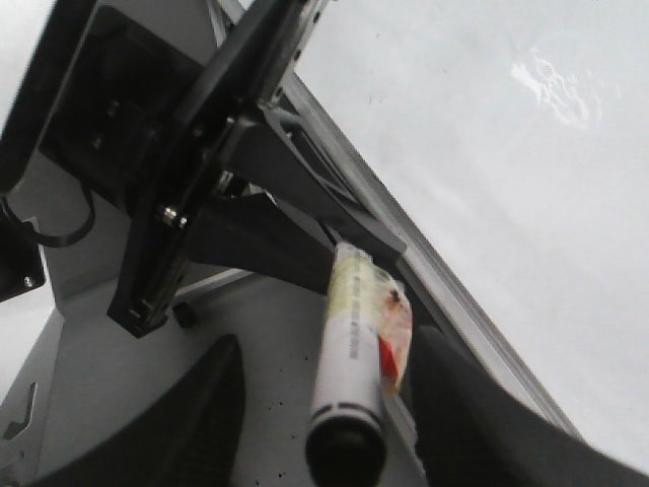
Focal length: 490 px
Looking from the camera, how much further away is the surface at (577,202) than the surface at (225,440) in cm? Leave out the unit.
15.2
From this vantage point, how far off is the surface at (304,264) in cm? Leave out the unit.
17.8
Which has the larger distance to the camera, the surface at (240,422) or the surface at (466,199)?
surface at (466,199)
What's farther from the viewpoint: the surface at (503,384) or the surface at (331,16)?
surface at (331,16)
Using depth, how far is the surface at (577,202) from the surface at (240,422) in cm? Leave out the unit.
20.7
